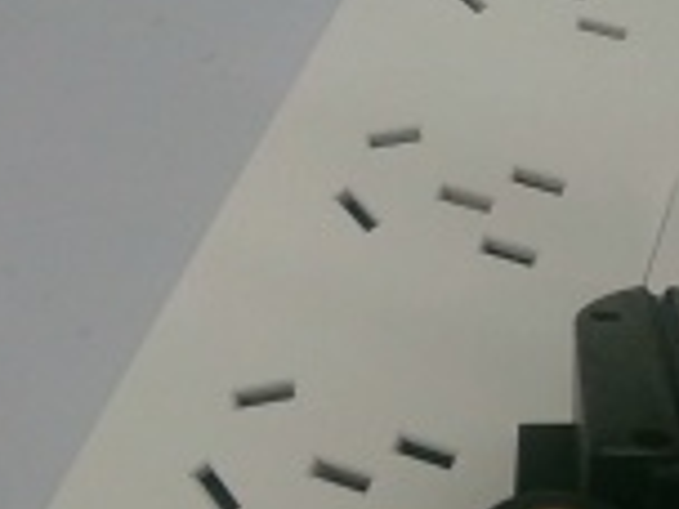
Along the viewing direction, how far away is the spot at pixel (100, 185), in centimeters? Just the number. 18.8
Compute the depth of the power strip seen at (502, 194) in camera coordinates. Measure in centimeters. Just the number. 14.4
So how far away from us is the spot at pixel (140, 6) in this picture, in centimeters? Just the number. 20.9
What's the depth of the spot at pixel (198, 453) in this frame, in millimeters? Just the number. 132
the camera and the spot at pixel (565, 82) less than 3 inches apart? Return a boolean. false
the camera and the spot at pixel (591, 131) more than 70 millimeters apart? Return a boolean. true
